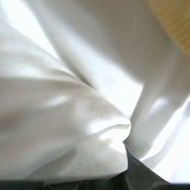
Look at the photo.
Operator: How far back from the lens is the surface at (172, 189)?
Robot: Somewhere near 3.2 cm.
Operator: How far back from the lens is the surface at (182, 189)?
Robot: Somewhere near 3.2 cm.
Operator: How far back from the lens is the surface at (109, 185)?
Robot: Somewhere near 9.3 cm.
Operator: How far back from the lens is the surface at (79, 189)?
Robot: Somewhere near 6.5 cm.
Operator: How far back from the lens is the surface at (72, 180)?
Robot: Somewhere near 7.8 cm.
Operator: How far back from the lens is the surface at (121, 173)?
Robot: Somewhere near 8.6 cm.
